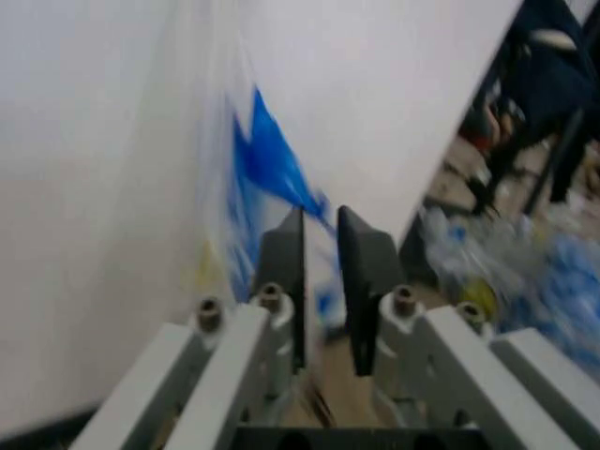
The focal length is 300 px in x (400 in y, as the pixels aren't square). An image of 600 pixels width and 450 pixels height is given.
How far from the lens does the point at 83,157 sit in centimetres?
29.2

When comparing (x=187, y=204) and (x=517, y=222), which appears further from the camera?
(x=517, y=222)

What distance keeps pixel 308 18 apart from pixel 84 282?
1.141 ft

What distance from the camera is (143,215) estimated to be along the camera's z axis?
1.160 ft

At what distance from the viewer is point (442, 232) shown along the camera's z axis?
106.6 cm

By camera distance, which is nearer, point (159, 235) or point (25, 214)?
point (25, 214)

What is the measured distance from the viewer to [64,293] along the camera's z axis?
1.159ft

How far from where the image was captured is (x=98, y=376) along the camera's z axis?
444 millimetres

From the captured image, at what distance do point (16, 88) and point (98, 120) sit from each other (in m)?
0.06

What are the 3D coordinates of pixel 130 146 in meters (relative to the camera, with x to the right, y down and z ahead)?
(-0.172, -0.062, 0.308)

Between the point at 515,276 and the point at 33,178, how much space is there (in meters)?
1.20

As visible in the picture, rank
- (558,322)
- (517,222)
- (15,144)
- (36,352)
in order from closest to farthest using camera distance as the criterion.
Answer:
(15,144) → (36,352) → (558,322) → (517,222)

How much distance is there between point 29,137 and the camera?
264 millimetres

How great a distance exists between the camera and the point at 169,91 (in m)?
0.30

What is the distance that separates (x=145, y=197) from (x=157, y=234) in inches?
1.79

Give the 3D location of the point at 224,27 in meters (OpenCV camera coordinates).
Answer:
(-0.073, -0.147, 0.297)

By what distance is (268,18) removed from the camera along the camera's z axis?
1.030 ft

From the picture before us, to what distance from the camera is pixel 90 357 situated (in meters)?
0.42

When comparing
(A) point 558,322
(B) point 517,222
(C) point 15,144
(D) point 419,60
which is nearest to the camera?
(C) point 15,144

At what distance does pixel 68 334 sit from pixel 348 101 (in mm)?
432

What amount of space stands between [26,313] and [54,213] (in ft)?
0.37

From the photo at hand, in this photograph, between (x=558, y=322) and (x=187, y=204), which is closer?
(x=187, y=204)

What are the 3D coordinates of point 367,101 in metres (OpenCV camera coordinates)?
(0.100, -0.137, 0.441)
